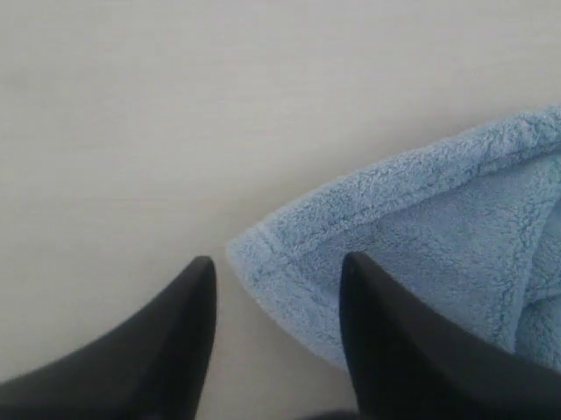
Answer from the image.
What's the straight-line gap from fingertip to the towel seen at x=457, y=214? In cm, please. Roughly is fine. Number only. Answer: 10
